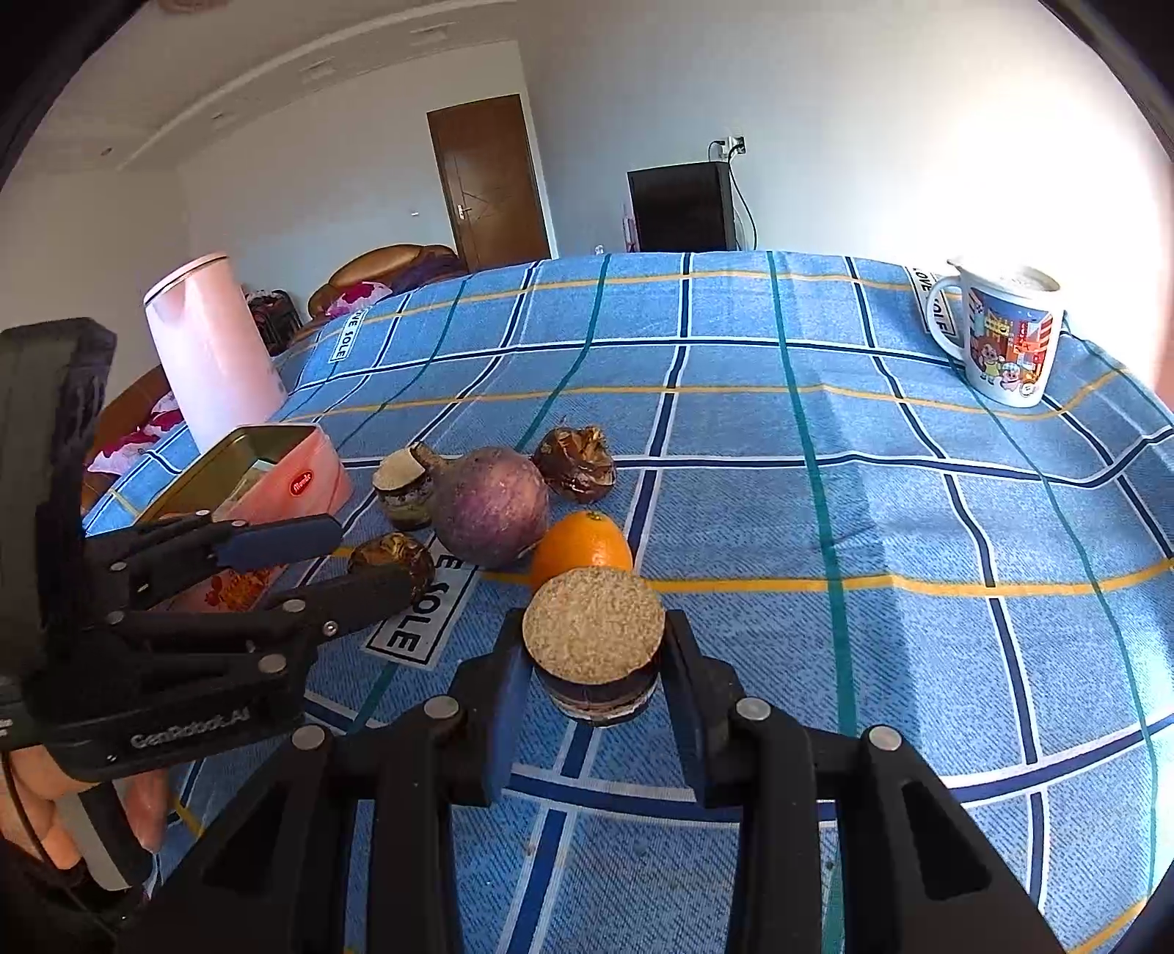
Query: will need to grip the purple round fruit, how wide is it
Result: About 4.6 cm, judging by the image.
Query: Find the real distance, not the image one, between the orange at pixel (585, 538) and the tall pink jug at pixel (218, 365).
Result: roughly 47.3 cm
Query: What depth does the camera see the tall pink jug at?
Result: 34.0 cm.
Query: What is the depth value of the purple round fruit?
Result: Looks like 15.8 cm.
